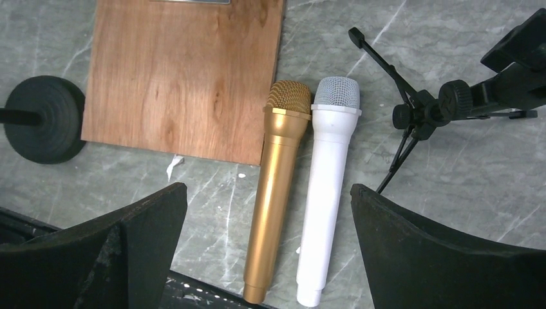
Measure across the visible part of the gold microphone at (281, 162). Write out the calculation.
Actual size ≈ 22.0 cm
Edge pixels: (266, 292), (291, 81)
Apparent size = √((291 − 266)² + (292 − 81)²) = 212 px
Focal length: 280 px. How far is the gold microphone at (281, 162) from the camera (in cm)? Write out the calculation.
Distance = focal length × actual size ÷ apparent size = 280 × 22.0 ÷ 212 = 29.1 cm
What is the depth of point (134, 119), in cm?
32.3
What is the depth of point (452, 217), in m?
0.291
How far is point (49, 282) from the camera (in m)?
0.062
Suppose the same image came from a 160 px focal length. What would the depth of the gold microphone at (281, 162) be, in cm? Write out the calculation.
Distance = focal length × actual size ÷ apparent size = 160 × 22.0 ÷ 212 = 16.6 cm
